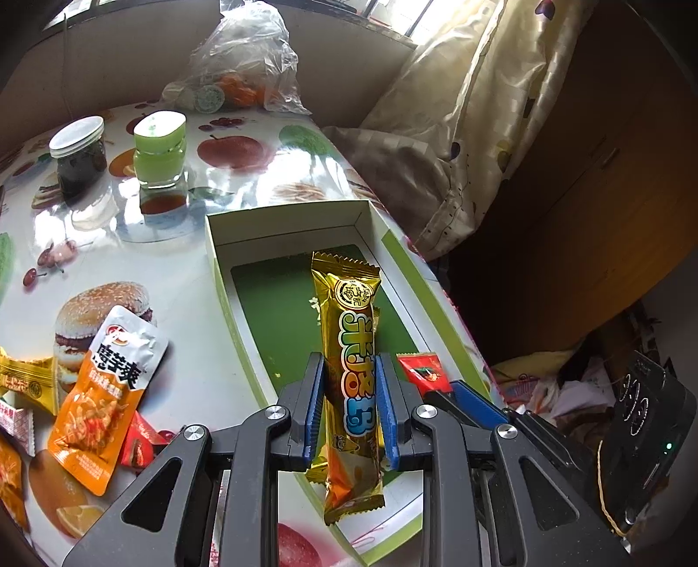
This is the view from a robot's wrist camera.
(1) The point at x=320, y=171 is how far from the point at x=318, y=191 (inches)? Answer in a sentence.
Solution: The distance separating the point at x=318, y=191 and the point at x=320, y=171 is roughly 1.7in.
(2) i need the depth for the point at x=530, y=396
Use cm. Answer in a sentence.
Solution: The camera sees the point at x=530, y=396 at a depth of 65.9cm.
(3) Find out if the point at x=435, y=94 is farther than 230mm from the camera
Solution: Yes
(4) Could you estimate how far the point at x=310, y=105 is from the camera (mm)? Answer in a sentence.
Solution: The point at x=310, y=105 appears at a camera distance of 495mm.
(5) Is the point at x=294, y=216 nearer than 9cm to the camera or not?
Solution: No
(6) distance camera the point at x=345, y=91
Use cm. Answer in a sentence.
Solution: The camera sees the point at x=345, y=91 at a depth of 49.6cm.
